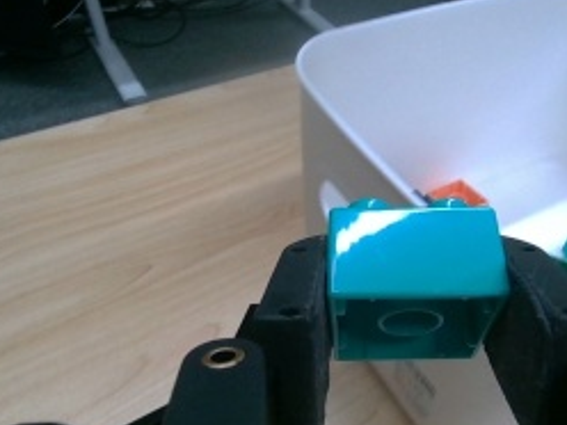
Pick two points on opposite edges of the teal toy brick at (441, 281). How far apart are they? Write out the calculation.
Physical size ≈ 3.2 cm
Edge pixels: (330, 281), (508, 281)
Size in pixels = 508 - 330 = 178 px
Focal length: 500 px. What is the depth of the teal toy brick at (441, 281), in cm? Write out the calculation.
Distance from the camera = focal length × physical size / size in pixels = 500 × 3.2 / 178 = 9.0 cm
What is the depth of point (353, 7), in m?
2.077
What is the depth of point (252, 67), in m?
1.676
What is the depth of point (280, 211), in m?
0.358
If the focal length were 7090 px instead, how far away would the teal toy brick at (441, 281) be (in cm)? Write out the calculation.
Distance from the camera = focal length × physical size / size in pixels = 7090 × 3.2 / 178 = 127.5 cm
